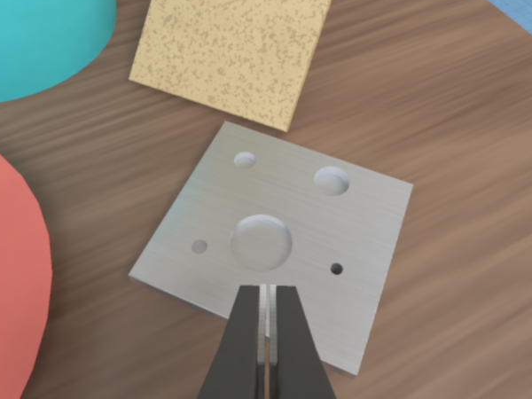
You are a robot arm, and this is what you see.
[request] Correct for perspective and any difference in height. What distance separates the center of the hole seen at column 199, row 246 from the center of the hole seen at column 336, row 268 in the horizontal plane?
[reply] Approx. 2.2 inches
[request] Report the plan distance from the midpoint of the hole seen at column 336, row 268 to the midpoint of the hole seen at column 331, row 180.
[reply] Approx. 1.6 inches
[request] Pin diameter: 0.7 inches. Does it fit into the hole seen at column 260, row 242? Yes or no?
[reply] Yes
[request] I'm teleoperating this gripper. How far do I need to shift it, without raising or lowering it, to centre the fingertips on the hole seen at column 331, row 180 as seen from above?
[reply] Approx. 2.9 inches
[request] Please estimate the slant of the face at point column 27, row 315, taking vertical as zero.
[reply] Approx. 70 deg
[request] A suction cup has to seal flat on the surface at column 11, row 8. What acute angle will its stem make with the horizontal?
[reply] Approx. 11 deg
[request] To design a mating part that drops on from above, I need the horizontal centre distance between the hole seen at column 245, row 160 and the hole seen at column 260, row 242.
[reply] Approx. 1.6 inches
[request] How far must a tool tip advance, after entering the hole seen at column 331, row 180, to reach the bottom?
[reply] Approx. 0.2 inches
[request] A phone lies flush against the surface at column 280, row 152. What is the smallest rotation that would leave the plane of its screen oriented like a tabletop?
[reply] Approx. 0 deg
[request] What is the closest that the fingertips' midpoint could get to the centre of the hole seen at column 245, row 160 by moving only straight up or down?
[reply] Approx. 3.1 inches
